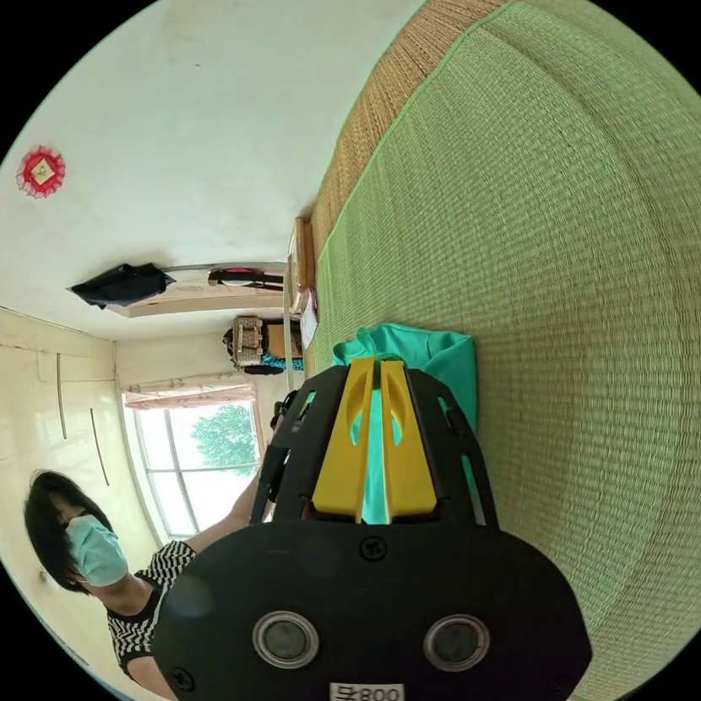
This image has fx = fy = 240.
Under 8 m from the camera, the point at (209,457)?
Yes.
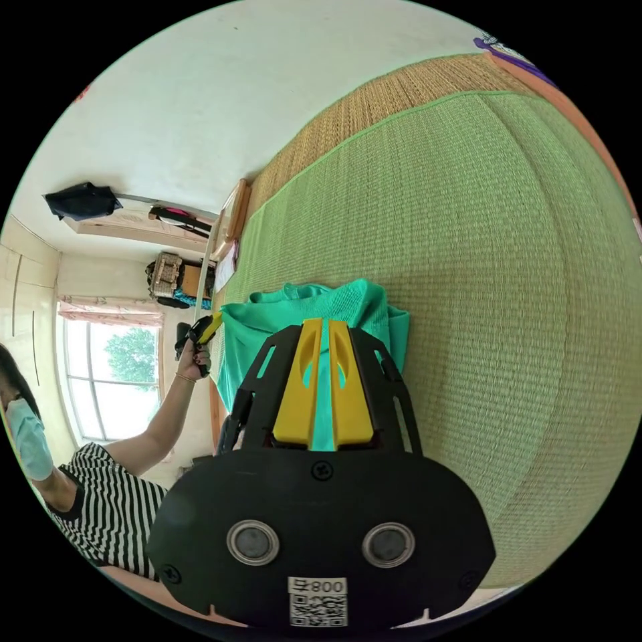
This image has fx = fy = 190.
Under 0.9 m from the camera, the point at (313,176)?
Yes.
